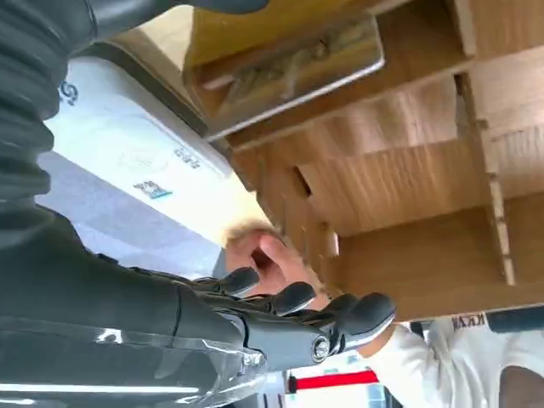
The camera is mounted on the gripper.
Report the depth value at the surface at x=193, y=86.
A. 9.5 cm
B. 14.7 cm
B
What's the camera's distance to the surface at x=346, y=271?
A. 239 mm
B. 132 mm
A
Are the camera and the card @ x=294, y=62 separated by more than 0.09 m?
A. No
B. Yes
B
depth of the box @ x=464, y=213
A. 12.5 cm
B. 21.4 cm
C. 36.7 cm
B
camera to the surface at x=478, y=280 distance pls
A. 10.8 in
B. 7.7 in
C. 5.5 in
B
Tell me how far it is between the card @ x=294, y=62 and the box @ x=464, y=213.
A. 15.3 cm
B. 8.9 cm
A
